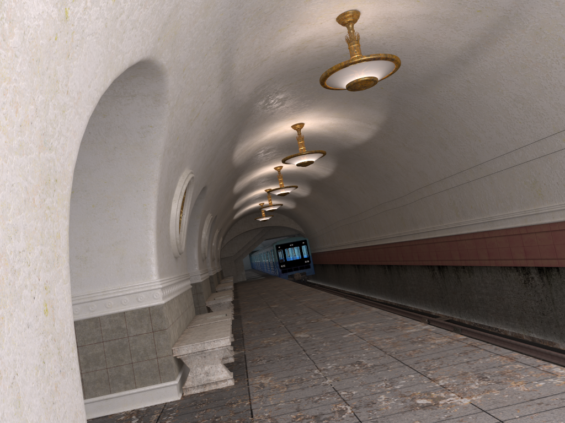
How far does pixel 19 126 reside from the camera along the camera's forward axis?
1.85 metres

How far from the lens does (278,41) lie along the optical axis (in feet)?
19.8

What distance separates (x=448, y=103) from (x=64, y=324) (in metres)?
7.40

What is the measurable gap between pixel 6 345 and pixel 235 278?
29.7 m

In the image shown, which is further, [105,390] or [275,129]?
[275,129]

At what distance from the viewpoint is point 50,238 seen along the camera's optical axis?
84.7 inches

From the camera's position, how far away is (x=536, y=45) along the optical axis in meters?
5.88

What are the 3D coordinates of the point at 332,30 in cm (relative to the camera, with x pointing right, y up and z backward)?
(65, 237, -640)

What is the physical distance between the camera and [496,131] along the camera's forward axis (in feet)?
25.5

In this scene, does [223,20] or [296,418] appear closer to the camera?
[296,418]

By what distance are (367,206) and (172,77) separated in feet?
40.8

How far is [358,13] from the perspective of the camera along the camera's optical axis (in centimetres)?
601

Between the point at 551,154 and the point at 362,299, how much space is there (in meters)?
10.8

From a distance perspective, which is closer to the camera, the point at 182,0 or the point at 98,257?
the point at 182,0

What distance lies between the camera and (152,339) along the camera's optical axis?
16.4 feet

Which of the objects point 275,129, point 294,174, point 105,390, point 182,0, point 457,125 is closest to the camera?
point 182,0

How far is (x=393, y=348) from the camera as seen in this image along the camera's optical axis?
5.40 m

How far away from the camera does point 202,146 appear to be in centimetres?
713

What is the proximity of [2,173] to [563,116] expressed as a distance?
6691mm

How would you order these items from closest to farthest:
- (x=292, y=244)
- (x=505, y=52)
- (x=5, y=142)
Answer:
(x=5, y=142), (x=505, y=52), (x=292, y=244)

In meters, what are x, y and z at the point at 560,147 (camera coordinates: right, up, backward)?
(3.82, 0.88, -6.73)

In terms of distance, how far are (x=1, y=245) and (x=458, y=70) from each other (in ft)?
22.6

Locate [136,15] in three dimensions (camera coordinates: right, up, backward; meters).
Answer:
(-0.86, 1.15, -2.87)
